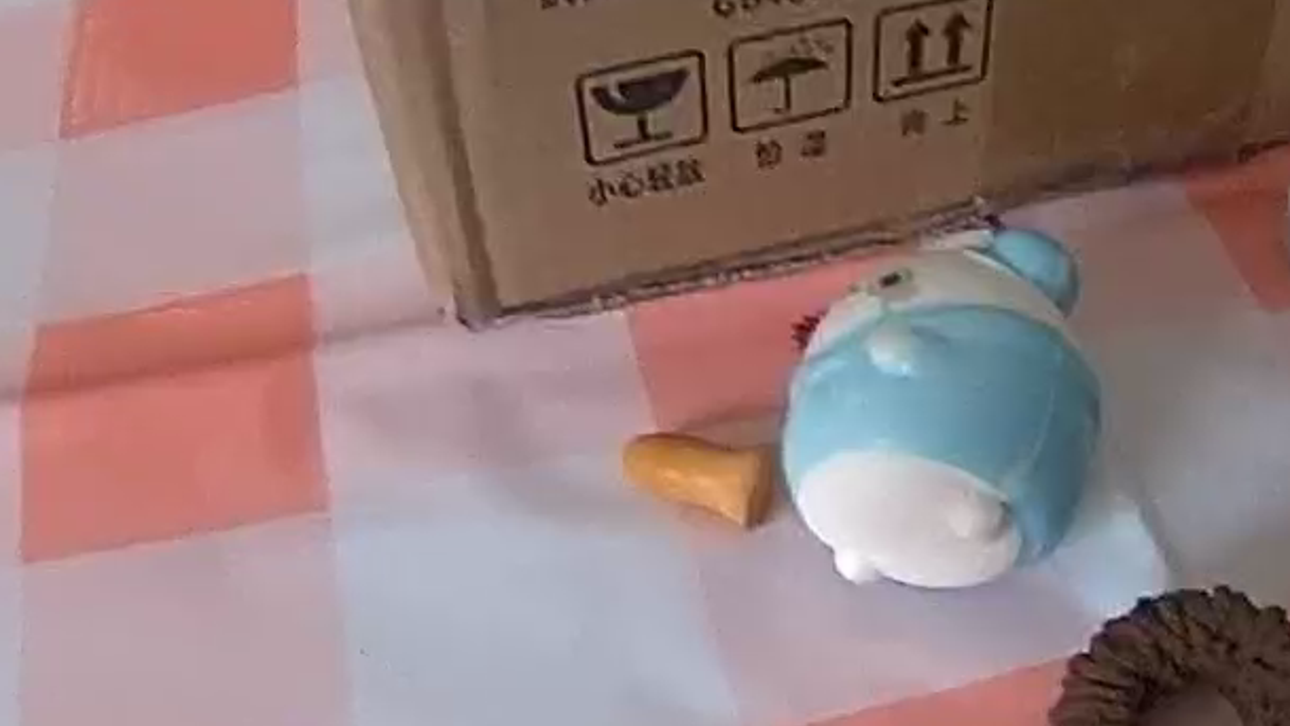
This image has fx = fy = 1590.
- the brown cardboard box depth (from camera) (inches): 9.7
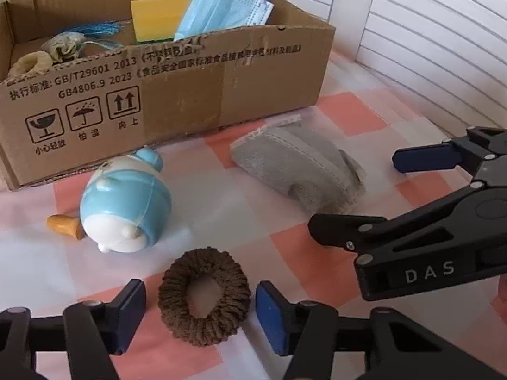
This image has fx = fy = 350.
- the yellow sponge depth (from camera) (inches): 11.1
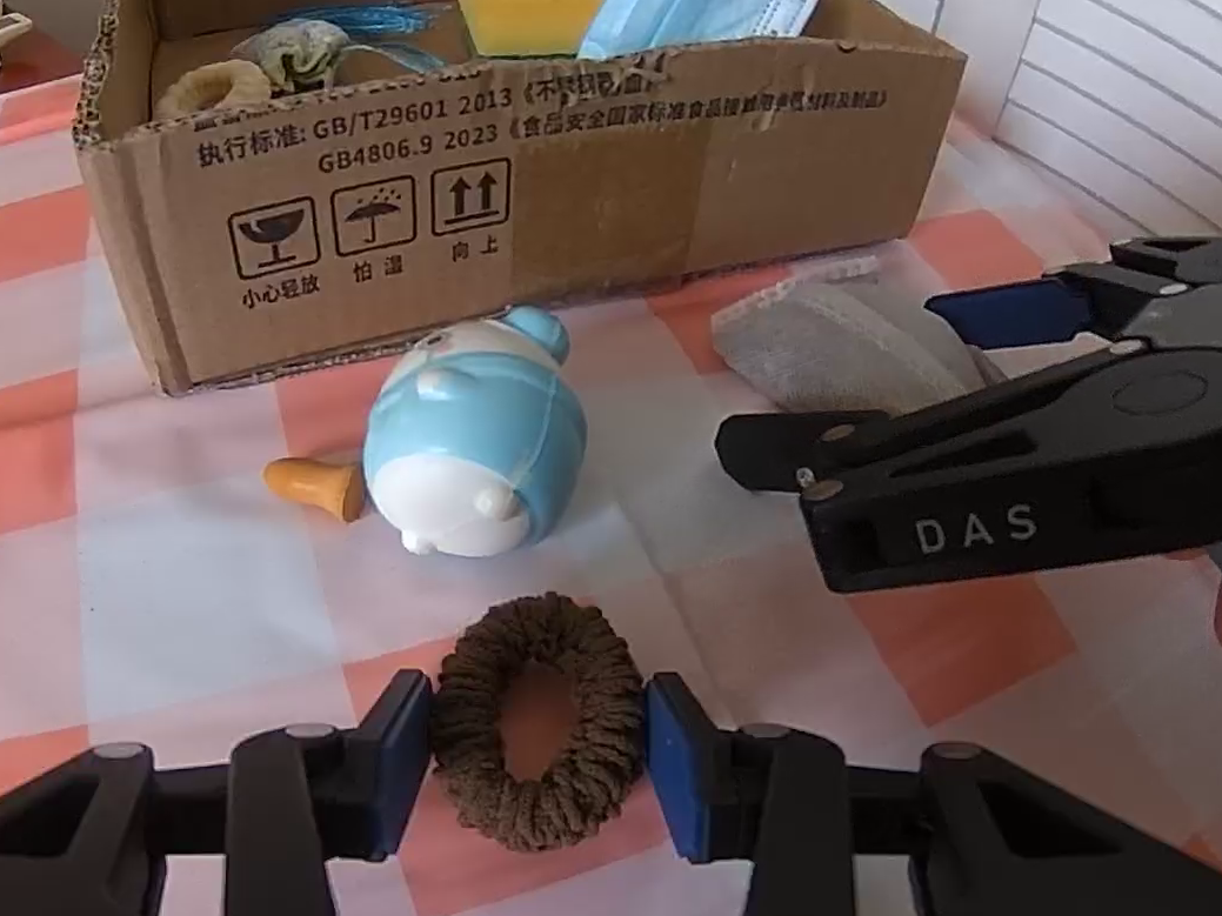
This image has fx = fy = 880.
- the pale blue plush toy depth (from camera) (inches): 6.3
